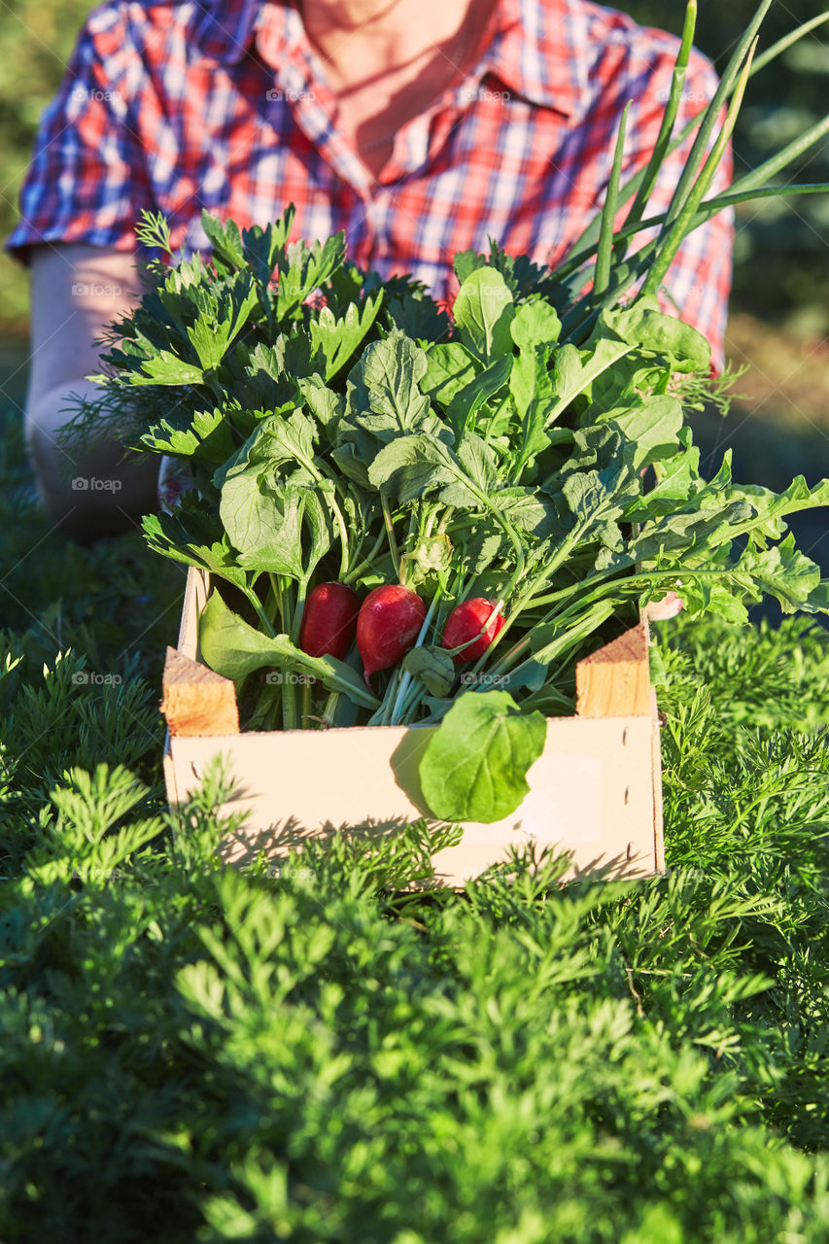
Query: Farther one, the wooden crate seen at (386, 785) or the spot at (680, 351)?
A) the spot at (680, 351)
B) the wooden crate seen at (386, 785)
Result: A
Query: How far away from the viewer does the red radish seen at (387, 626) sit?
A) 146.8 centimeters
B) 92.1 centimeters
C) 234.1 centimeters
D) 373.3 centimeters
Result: B
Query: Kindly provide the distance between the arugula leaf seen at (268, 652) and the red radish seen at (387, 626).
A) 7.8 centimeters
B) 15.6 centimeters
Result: A
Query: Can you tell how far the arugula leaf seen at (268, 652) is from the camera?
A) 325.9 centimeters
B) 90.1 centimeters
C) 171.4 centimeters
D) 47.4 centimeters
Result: B
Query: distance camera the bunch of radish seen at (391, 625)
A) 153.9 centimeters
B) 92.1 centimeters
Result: B
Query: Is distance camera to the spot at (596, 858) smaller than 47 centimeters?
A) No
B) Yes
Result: A
